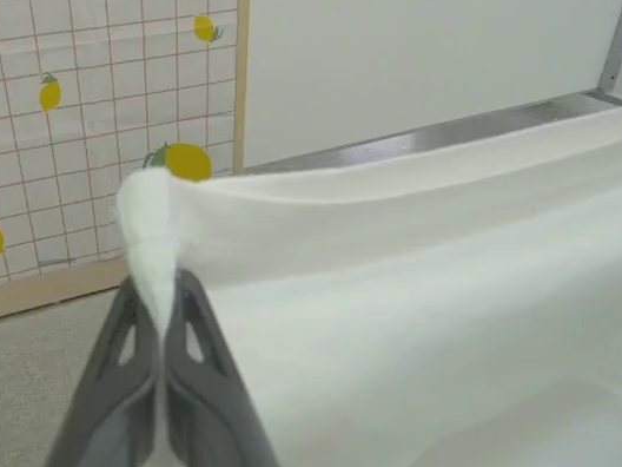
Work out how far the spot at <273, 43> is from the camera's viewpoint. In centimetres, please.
109.9
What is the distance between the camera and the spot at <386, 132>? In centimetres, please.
138.7
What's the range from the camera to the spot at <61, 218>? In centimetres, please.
82.8
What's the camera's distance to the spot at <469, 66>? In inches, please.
56.4
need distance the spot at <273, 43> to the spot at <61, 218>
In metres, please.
0.522
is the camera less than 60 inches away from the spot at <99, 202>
Yep
